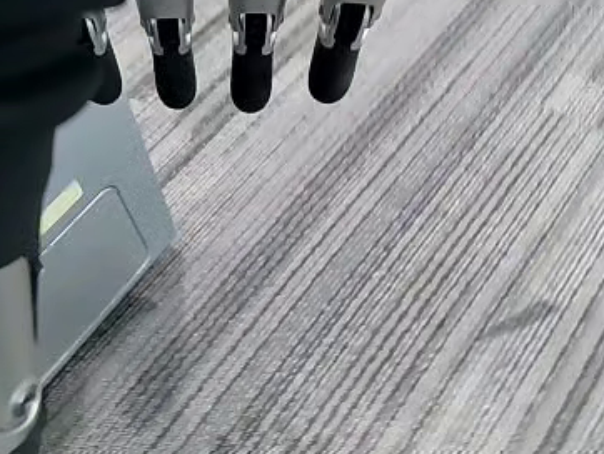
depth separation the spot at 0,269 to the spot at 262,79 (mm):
119
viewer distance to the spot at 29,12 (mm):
50
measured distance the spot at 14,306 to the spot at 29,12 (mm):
39
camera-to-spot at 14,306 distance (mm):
67
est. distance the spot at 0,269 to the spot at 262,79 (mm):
133
